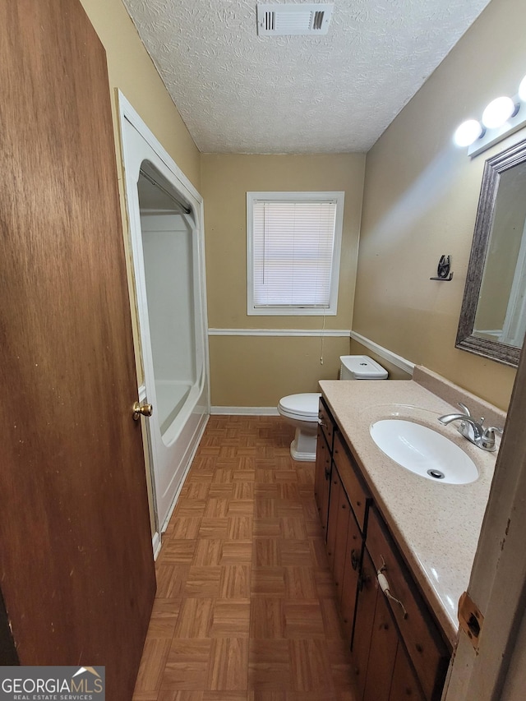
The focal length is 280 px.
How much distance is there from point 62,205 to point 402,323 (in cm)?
170

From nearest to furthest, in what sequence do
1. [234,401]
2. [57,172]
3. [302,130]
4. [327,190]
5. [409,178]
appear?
[57,172]
[409,178]
[302,130]
[327,190]
[234,401]

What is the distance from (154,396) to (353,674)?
1.35 meters

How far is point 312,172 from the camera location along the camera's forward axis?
2.40 metres

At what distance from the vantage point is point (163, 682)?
0.98 metres

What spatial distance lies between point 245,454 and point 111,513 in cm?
154

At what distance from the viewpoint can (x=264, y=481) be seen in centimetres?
197

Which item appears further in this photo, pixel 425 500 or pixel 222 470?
pixel 222 470

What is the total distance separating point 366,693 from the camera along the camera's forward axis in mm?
822

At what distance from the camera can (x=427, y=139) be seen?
147 centimetres

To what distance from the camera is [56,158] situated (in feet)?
1.91

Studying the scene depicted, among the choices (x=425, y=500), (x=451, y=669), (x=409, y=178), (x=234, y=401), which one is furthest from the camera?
(x=234, y=401)

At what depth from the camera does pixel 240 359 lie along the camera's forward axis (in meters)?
2.81

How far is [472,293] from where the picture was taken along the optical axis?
1150 millimetres

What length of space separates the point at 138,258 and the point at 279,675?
1.72 m

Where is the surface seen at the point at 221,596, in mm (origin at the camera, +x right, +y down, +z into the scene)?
(-186, 1100, 1259)

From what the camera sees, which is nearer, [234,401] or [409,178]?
[409,178]

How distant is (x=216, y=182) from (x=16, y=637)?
276cm

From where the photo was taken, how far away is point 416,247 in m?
1.58

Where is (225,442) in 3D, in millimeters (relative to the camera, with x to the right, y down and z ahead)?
(-326, 802, 2449)

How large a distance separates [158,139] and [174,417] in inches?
70.3

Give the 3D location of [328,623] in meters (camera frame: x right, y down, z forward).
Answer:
(0.27, 1.13, 1.16)

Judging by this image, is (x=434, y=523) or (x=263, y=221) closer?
(x=434, y=523)
